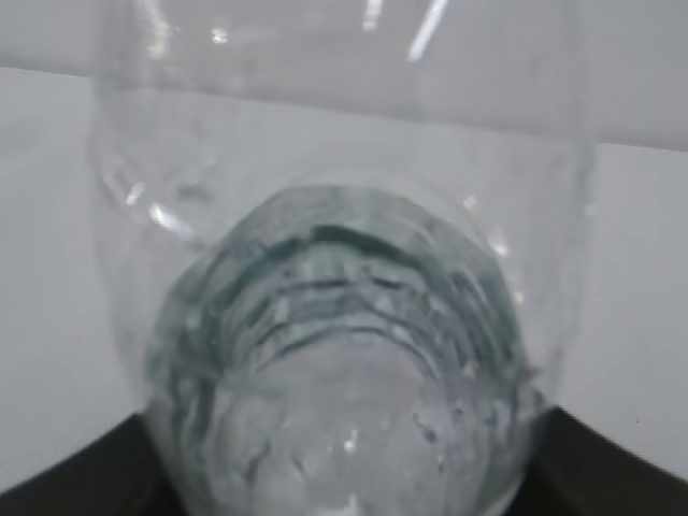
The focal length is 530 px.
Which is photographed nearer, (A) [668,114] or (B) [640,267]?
(B) [640,267]

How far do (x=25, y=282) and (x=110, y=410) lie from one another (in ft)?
0.32

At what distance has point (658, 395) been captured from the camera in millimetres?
196

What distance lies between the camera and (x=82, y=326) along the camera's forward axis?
0.755 feet

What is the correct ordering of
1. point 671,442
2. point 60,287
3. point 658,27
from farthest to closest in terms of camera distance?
1. point 658,27
2. point 60,287
3. point 671,442

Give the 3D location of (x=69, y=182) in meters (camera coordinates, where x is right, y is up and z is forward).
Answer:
(-0.170, 0.035, 0.326)

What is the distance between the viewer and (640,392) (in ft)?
0.65

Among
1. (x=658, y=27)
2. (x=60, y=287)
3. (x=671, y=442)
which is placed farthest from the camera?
(x=658, y=27)

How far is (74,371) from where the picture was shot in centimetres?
21.0

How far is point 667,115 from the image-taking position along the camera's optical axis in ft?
1.26

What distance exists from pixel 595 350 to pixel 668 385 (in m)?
0.03

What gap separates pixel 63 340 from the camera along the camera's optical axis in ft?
0.73

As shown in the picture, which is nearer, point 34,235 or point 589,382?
point 589,382

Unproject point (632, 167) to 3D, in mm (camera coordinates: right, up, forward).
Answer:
(178, 44, 330)

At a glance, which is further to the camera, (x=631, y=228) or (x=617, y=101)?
(x=617, y=101)

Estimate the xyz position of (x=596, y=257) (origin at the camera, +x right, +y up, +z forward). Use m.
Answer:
(0.122, -0.009, 0.261)

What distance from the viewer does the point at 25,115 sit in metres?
0.40

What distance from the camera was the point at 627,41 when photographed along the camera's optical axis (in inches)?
14.34

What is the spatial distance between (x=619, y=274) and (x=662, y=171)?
0.381 feet

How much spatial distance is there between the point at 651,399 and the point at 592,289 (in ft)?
0.19

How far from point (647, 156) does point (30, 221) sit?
1.222ft

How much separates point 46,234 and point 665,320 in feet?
0.99

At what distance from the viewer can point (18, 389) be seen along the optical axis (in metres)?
0.20
